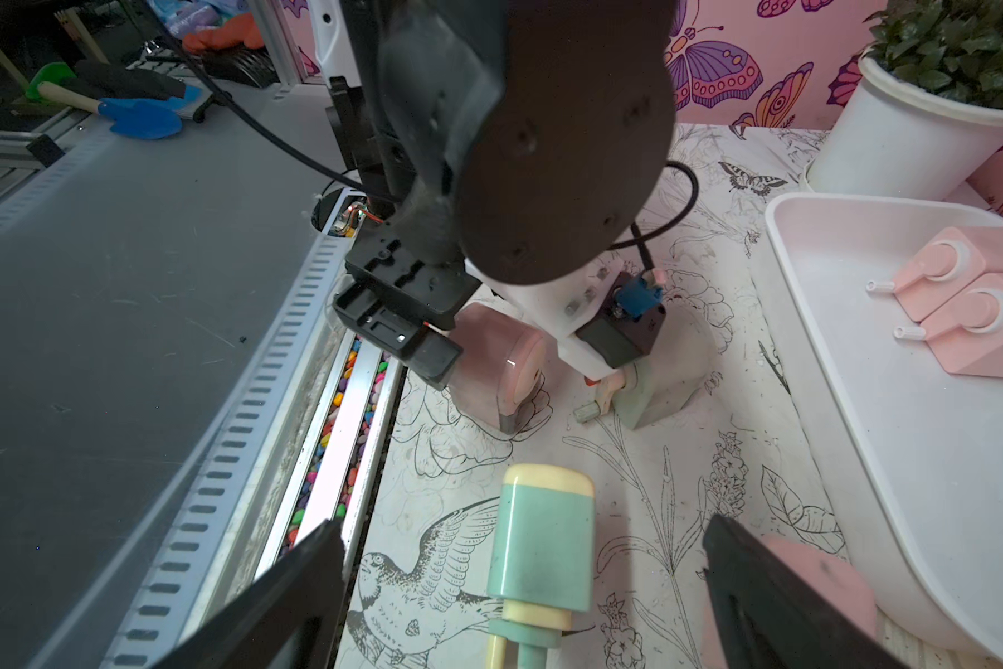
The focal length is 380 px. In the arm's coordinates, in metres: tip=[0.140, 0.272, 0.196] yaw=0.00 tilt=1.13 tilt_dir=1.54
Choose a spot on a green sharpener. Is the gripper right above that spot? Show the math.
Green sharpener: pixel (544, 544)
Going straight down, the gripper lands at: (514, 591)
Gap right in the image: about 0.015 m
Gap up in the image: about 0.019 m
Image right, in the arm's axes = (cos(yaw), sin(yaw)) = (cos(0.00), sin(0.00)) = (1.000, 0.000)
Image up, in the arm's axes = (-sin(yaw), cos(yaw)) = (0.000, 1.000)
Move = gap right * image right + gap up * image up = 0.015 * (1.000, 0.000) + 0.019 * (0.000, 1.000) = (0.015, 0.019) m
Target = tip + move = (0.140, 0.272) + (0.015, 0.019) = (0.155, 0.291) m
Distance to move = sqrt(0.015^2 + 0.019^2) = 0.024 m
Lined up (within 0.02 m)? 0.024 >= 0.02, so no
